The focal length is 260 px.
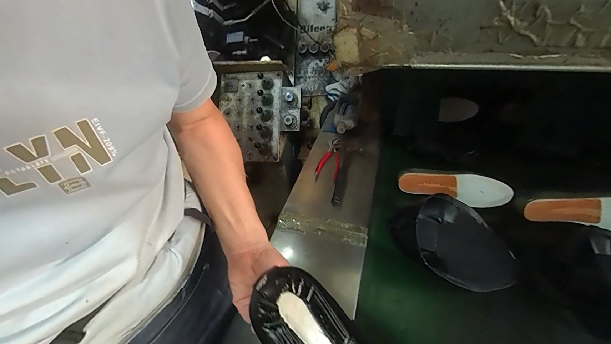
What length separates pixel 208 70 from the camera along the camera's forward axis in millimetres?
345

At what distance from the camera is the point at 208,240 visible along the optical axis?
394mm

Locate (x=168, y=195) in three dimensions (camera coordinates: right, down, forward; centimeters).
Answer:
(-16.8, 2.9, 32.2)

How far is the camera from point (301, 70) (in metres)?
1.25

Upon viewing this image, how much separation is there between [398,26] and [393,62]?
0.169 feet

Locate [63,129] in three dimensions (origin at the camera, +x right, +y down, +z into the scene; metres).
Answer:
(-0.160, -0.028, 0.173)

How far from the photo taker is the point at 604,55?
339 millimetres

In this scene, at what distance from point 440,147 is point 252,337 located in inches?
27.98

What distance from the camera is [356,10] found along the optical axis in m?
0.38

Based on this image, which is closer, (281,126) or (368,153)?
(368,153)

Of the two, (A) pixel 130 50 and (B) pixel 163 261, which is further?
(B) pixel 163 261

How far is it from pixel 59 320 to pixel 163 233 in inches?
4.30

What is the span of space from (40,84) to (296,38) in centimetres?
124.1

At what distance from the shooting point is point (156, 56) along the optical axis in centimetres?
22.6

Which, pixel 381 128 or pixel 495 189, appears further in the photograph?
pixel 381 128

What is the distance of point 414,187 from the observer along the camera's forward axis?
27.93 inches

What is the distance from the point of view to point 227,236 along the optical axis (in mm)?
362

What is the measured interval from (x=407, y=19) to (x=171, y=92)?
1.077 feet

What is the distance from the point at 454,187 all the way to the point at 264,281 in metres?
0.59

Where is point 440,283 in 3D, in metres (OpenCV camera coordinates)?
(0.281, 0.233, 0.544)

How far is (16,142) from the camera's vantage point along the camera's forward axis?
155 mm

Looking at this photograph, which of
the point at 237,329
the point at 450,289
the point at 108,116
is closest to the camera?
the point at 108,116

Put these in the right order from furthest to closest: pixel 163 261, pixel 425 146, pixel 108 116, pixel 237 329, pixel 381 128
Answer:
pixel 381 128 > pixel 425 146 > pixel 237 329 > pixel 163 261 > pixel 108 116
